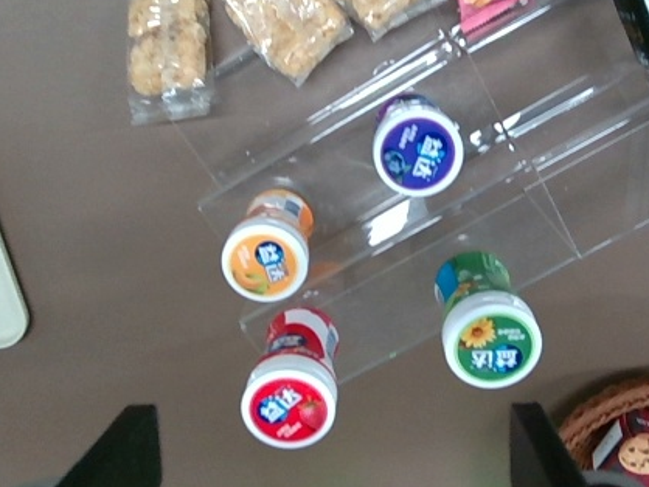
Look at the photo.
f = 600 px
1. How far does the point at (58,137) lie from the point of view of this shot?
547 millimeters
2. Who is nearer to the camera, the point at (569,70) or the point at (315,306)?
the point at (315,306)
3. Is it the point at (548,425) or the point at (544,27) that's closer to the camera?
the point at (548,425)
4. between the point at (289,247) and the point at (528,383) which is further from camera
the point at (528,383)
